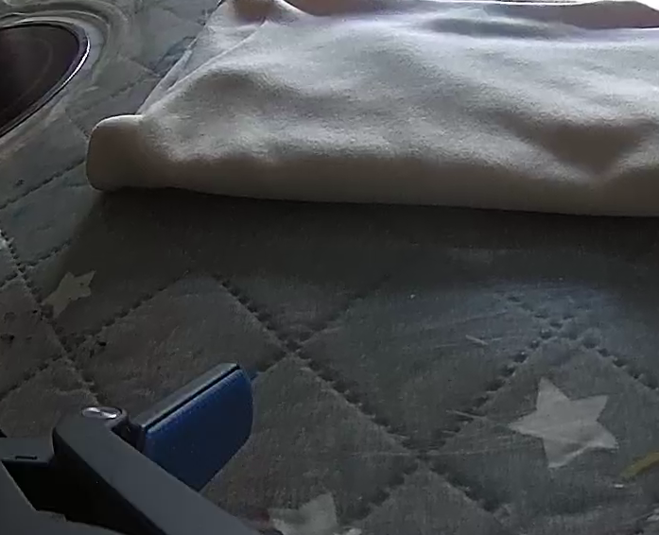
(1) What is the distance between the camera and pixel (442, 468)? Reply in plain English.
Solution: Measured from the camera, pixel (442, 468) is 0.15 metres away.
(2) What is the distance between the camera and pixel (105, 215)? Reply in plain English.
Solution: Measured from the camera, pixel (105, 215) is 0.26 metres away.
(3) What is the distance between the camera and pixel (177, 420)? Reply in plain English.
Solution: Measured from the camera, pixel (177, 420) is 0.10 metres away.
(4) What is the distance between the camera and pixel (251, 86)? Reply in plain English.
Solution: Measured from the camera, pixel (251, 86) is 0.27 metres away.
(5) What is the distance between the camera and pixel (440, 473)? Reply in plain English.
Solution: Measured from the camera, pixel (440, 473) is 0.15 metres away.
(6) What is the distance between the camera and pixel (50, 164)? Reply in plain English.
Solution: Measured from the camera, pixel (50, 164) is 0.30 metres away.
